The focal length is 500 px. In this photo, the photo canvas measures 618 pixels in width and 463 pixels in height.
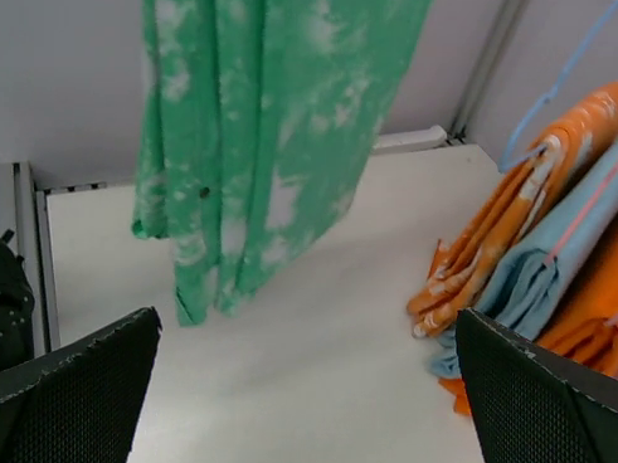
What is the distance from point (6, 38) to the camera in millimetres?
559

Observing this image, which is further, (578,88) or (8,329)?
(578,88)

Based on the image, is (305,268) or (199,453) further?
(305,268)

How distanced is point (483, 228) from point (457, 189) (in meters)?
0.310

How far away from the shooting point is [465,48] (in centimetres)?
82.4

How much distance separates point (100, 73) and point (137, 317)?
0.579m

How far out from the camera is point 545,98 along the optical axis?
749 millimetres

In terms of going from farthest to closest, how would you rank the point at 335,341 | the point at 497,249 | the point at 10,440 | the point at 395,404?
the point at 335,341 → the point at 395,404 → the point at 497,249 → the point at 10,440

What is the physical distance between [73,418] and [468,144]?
919 millimetres

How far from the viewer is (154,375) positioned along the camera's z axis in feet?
1.610

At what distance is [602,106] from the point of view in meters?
0.481

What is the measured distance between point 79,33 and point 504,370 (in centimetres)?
62.6

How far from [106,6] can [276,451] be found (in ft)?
1.709

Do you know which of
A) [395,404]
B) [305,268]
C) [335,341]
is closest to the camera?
[395,404]

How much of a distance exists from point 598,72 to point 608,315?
48.5cm

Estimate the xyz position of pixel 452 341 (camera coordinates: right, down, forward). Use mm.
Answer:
(163, 125, 553)

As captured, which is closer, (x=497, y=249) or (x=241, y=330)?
(x=497, y=249)

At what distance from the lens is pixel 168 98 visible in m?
0.255

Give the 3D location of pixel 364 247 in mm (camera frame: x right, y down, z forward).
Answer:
(75, 22, 668)

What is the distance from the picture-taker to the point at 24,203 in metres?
0.617

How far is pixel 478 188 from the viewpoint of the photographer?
80.8cm

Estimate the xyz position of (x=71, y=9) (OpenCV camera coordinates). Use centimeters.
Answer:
(-26.7, -24.9, 56.3)

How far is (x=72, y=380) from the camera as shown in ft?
0.322
